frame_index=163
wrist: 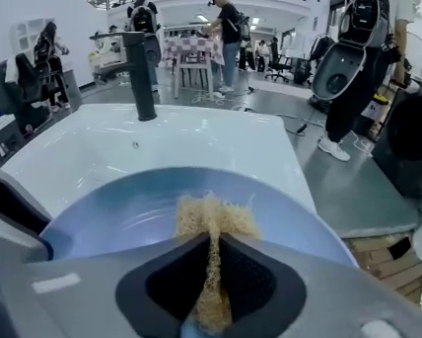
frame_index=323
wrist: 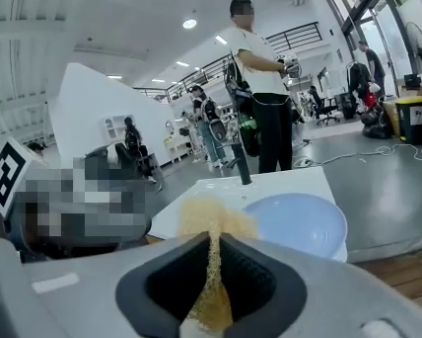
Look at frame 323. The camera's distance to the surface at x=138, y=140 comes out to 248.6 centimetres.
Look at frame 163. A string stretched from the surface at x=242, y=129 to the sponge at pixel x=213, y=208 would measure 16.4 centimetres.
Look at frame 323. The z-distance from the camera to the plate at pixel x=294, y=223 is 30.7 centimetres.
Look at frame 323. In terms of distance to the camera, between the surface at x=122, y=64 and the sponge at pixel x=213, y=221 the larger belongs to the surface at x=122, y=64.
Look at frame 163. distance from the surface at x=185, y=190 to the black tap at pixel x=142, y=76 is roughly 25.1 centimetres
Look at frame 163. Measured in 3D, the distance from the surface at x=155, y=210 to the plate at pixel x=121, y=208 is 3.1 centimetres.
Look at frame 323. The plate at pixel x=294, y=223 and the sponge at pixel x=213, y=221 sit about 28.3 centimetres from each other.
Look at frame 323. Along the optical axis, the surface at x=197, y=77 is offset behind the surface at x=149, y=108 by 133.1 centimetres.
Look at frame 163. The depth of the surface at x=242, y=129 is 23.8 centimetres.
